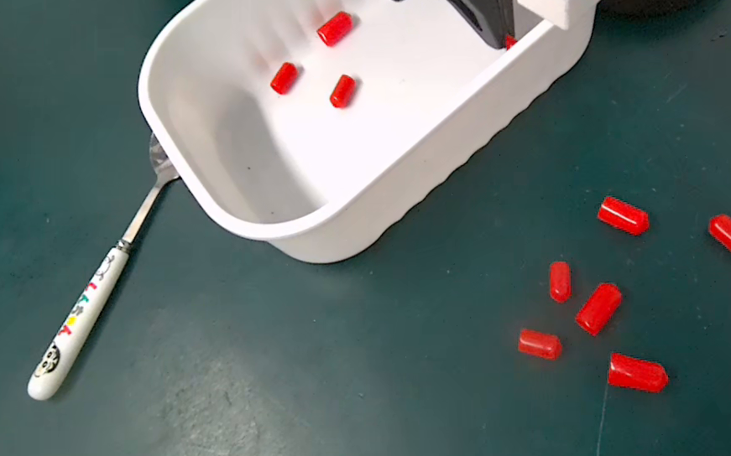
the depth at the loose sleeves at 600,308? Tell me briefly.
Close to 26.0 centimeters.
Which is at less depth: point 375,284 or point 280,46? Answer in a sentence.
That's point 375,284.
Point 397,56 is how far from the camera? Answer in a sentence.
I'd estimate 36.8 centimeters.
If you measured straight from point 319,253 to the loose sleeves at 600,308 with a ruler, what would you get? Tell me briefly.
Looks like 14.2 centimeters.
